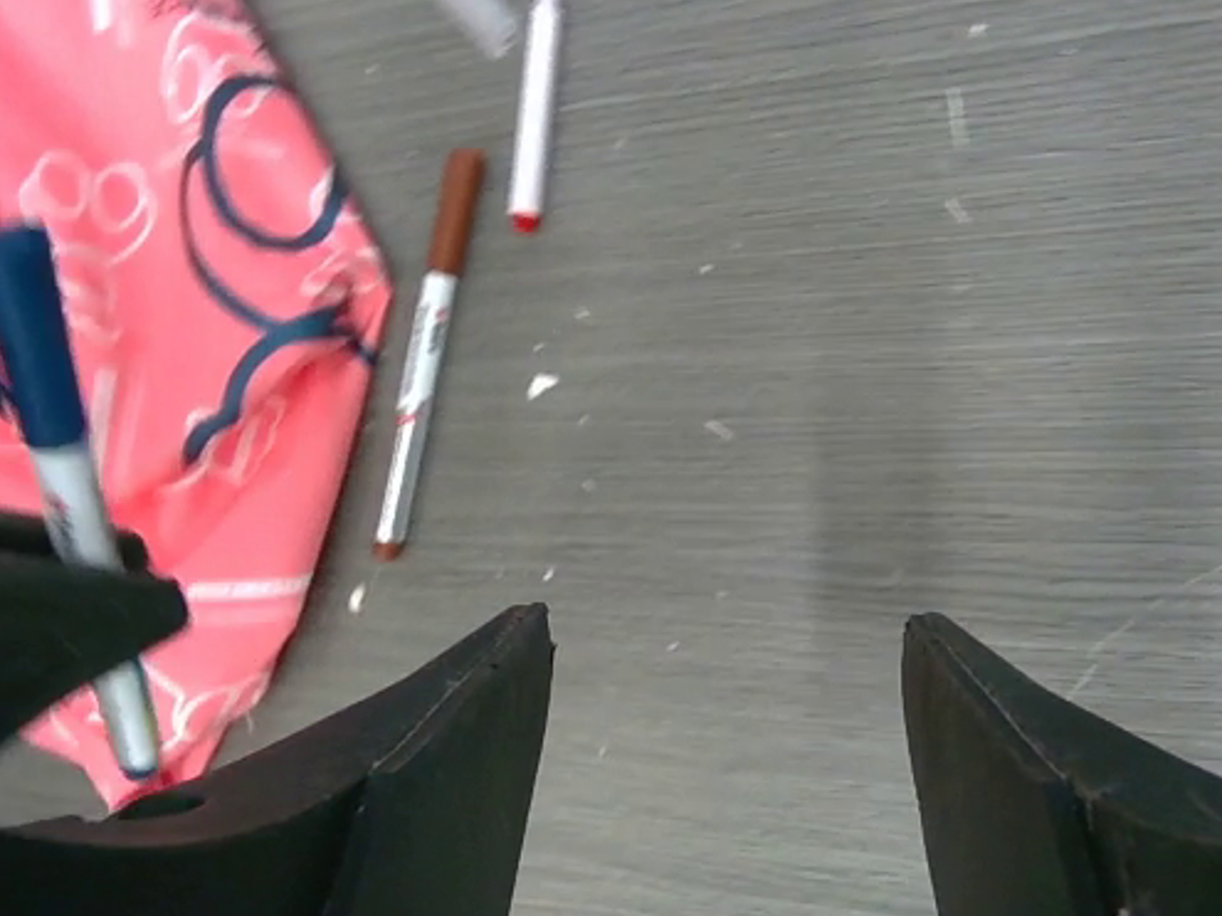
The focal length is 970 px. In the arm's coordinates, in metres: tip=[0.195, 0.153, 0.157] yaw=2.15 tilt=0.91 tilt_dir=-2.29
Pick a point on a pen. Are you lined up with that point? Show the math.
Pen: at (467, 164)
Where the gripper would land, going straight down: (894, 571)
Gap right in the image ≈ -0.138 m
Gap up in the image ≈ 0.132 m
Image right, in the arm's axes = (cos(yaw), sin(yaw)) = (cos(2.15), sin(2.15)) = (-0.547, 0.837)
Image up, in the arm's axes = (-sin(yaw), cos(yaw)) = (-0.837, -0.547)
Move = gap right × image right + gap up × image up = -0.138 × (-0.547, 0.837) + 0.132 × (-0.837, -0.547) = (-0.035, -0.188) m
New position = tip + move = (0.195, 0.153) + (-0.035, -0.188) = (0.160, -0.035) m
Length of the move = √((-0.035)² + (-0.188)²) = 0.191 m
Lined up (within 0.02 m)? 0.191 ≥ 0.02, so no
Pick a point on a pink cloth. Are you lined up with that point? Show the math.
Pink cloth: at (134, 122)
Where the gripper would land, going straight down: (894, 571)
Gap right in the image ≈ -0.261 m
Gap up in the image ≈ 0.155 m
Image right, in the arm's axes = (cos(yaw), sin(yaw)) = (cos(2.15), sin(2.15)) = (-0.547, 0.837)
Image up, in the arm's axes = (-sin(yaw), cos(yaw)) = (-0.837, -0.547)
Move = gap right × image right + gap up × image up = -0.261 × (-0.547, 0.837) + 0.155 × (-0.837, -0.547) = (0.013, -0.303) m
New position = tip + move = (0.195, 0.153) + (0.013, -0.303) = (0.208, -0.150) m
Length of the move = √(0.013² + (-0.303)²) = 0.303 m
Lined up (within 0.02 m)? 0.303 ≥ 0.02, so no
